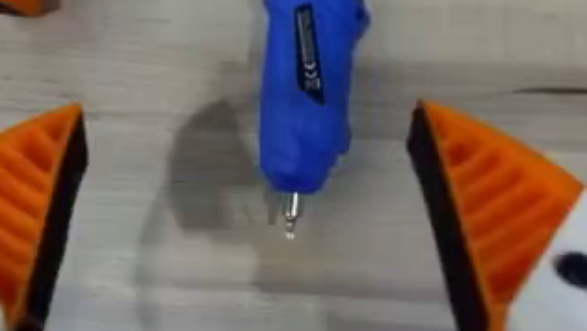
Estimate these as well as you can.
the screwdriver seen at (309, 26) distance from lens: 34.2 cm
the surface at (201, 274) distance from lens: 39.0 cm
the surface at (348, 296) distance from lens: 39.5 cm
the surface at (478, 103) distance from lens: 39.2 cm
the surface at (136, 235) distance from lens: 38.7 cm
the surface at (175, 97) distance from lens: 38.3 cm
